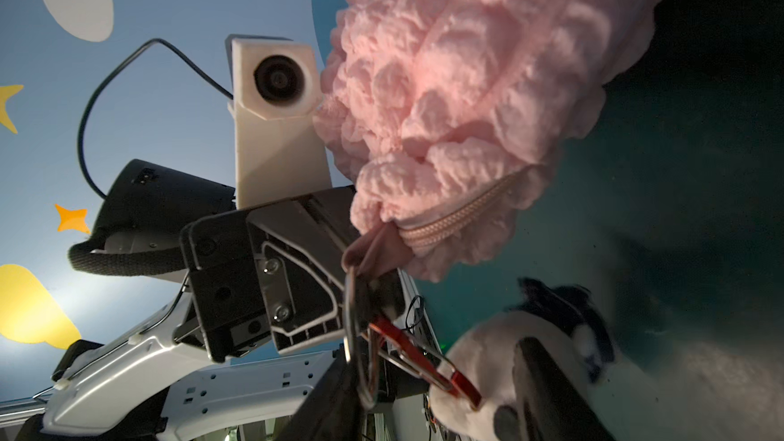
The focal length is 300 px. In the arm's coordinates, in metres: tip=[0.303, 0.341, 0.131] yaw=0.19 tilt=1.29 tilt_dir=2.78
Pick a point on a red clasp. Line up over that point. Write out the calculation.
Red clasp: at (418, 353)
Where the gripper would land: (697, 324)
Offset right in the image ~ -0.017 m
Offset up in the image ~ -0.004 m
Image right, in the arm's axes = (cos(yaw), sin(yaw)) = (cos(0.19), sin(0.19)) = (0.982, 0.189)
Image up, in the arm's axes = (-sin(yaw), cos(yaw)) = (-0.189, 0.982)
Move = offset right * image right + offset up * image up = -0.017 * (0.982, 0.189) + (-0.004) * (-0.189, 0.982) = (-0.016, -0.007) m
Target = tip + move = (0.303, 0.341) + (-0.016, -0.007) = (0.287, 0.334) m
Distance to move = sqrt((-0.016)**2 + (-0.007)**2) = 0.017 m
Lined up before the move (within 0.02 m)? 0.017 < 0.02, so yes
